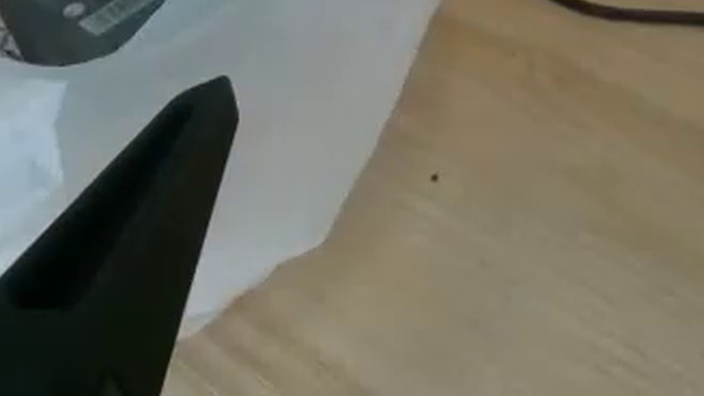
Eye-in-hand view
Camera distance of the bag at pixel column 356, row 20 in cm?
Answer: ~18 centimetres
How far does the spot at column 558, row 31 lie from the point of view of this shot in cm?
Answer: ~30 centimetres
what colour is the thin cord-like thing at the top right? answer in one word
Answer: black
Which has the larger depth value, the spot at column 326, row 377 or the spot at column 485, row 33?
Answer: the spot at column 485, row 33
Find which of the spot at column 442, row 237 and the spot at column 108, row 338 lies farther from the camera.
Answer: the spot at column 442, row 237
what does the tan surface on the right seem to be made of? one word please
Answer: wood
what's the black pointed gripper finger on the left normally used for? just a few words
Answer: gripping and picking things up
